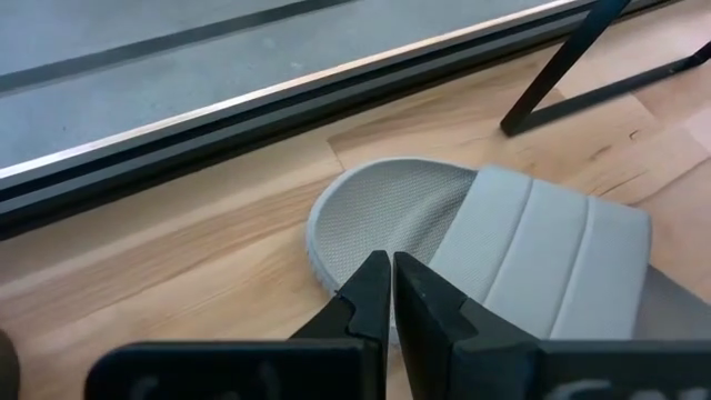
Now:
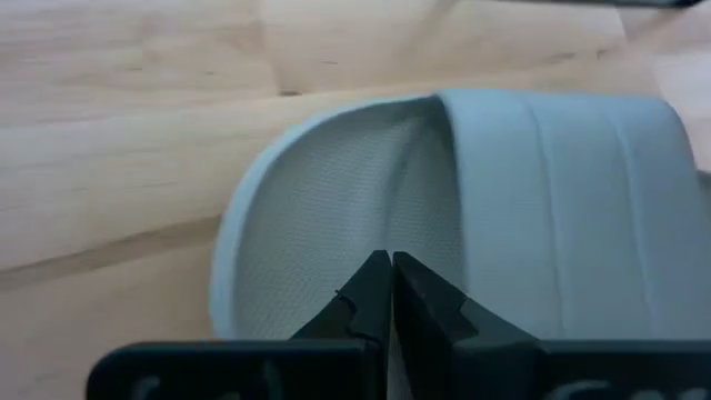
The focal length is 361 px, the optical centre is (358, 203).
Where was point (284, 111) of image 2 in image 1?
hidden
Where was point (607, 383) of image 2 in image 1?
on the gripper
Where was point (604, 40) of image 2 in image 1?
[633, 123]
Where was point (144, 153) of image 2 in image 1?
hidden
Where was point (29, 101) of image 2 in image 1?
[284, 306]
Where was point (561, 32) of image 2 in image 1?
[594, 132]
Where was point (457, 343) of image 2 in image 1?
on the gripper
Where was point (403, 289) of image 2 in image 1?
on the gripper
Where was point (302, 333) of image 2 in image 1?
on the gripper
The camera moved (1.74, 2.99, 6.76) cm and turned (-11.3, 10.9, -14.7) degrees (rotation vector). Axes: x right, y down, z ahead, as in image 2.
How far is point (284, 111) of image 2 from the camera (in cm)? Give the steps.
Same point in image 1: hidden, so can't triangulate
Depth: about 12.7 cm
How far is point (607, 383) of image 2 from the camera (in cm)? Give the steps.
Same point in image 1: it moves with the camera, so can't triangulate
Depth: about 3.5 cm
